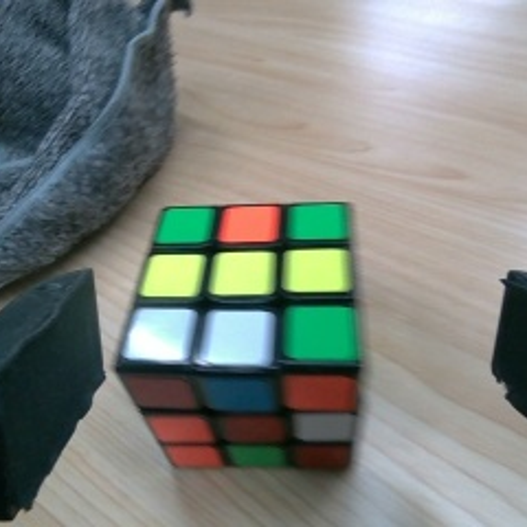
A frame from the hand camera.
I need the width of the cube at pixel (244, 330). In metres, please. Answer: I'd estimate 0.055 metres.
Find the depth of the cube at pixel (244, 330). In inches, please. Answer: That's 4.3 inches.
